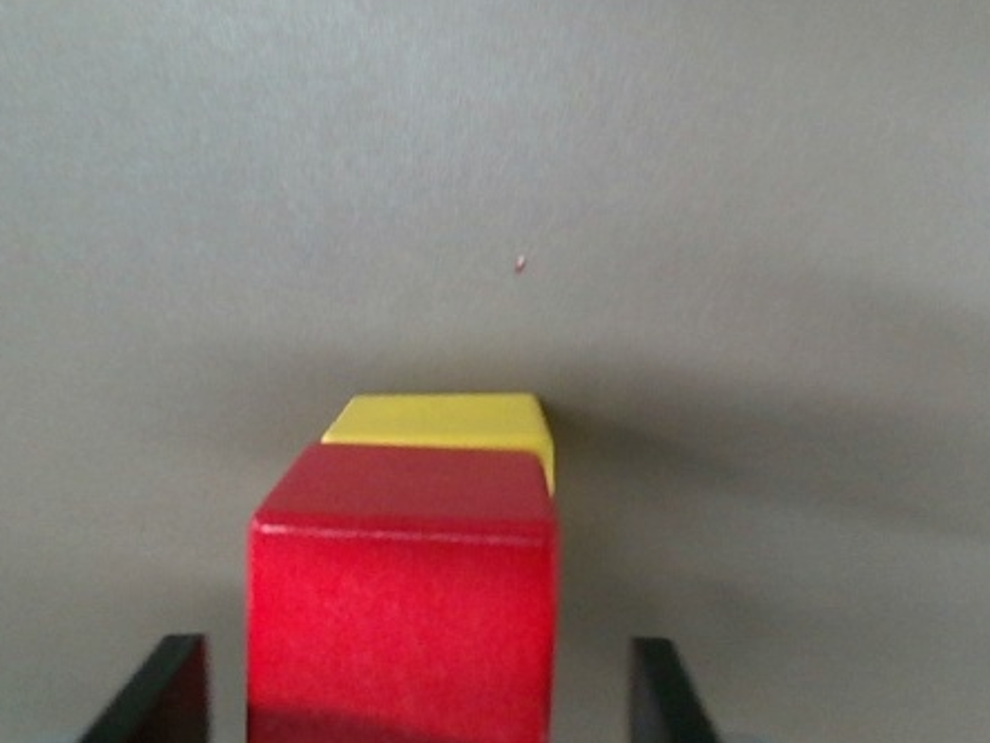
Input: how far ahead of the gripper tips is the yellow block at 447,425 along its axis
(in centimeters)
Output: roughly 3.4 centimeters
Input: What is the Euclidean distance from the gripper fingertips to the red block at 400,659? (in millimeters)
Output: roughly 38 millimeters
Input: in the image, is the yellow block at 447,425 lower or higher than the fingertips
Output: higher
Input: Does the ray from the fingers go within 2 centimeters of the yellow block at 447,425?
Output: no
